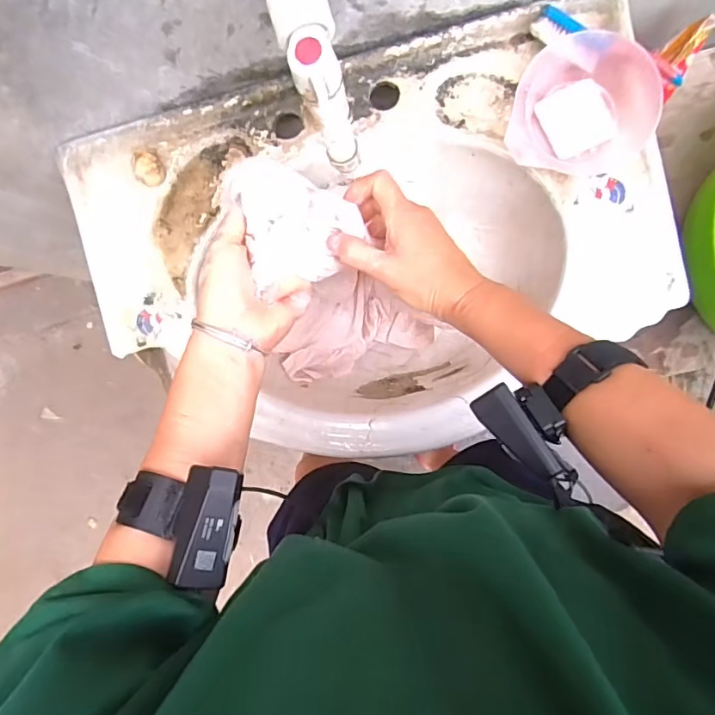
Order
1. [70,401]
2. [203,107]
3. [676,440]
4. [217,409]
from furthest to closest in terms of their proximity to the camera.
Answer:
[70,401] > [203,107] > [217,409] > [676,440]

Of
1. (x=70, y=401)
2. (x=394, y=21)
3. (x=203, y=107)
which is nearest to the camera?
(x=394, y=21)

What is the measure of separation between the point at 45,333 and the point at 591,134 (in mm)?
1426

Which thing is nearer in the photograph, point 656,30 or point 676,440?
point 676,440

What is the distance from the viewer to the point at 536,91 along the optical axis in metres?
0.492

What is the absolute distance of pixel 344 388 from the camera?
0.600 metres

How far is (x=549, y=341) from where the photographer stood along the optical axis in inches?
13.62

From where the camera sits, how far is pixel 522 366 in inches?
13.67

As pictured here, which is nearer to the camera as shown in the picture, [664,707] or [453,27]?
[664,707]

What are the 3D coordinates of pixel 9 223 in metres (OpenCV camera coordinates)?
(-0.507, -0.195, 0.729)

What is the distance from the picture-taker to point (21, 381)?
4.648ft

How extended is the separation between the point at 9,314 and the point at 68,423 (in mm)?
337

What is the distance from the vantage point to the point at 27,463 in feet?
4.813

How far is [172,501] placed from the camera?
0.323 meters

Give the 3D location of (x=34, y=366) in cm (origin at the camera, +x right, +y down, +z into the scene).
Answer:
(-90.9, 2.7, 140.9)

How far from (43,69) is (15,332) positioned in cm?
118.7

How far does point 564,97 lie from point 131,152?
17.70 inches

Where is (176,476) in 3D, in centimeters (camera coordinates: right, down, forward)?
(-11.8, 7.8, 32.6)

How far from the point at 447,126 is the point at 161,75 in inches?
11.06

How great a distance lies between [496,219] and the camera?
600 mm

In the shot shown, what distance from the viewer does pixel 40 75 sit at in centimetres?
42.6

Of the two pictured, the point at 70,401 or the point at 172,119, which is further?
the point at 70,401

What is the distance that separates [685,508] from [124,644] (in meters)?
0.305
